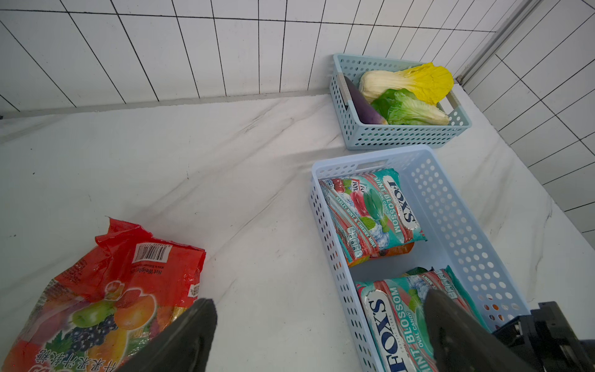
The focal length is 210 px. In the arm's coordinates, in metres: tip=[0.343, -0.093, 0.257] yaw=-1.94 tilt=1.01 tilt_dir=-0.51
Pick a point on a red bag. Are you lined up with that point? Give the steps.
Red bag: pixel (122, 283)
Where the gripper would land if it went straight down: (270, 312)
Offset right in the image ~ -0.176 m
Offset up in the image ~ 0.026 m
Image right, in the arm's axes = (cos(yaw), sin(yaw)) = (cos(-1.94), sin(-1.94)) = (-0.361, -0.933)
Image up, in the arm's axes = (-sin(yaw), cos(yaw)) = (0.933, -0.361)
Move = offset right * image right + offset up * image up = -0.176 * (-0.361, -0.933) + 0.026 * (0.933, -0.361) = (0.088, 0.155) m
Goal = tip + move = (0.343, -0.093) + (0.088, 0.155) = (0.431, 0.062) m
Length of the move = sqrt(0.088**2 + 0.155**2) = 0.178 m
Lined up (within 0.02 m)? 0.178 >= 0.02, so no
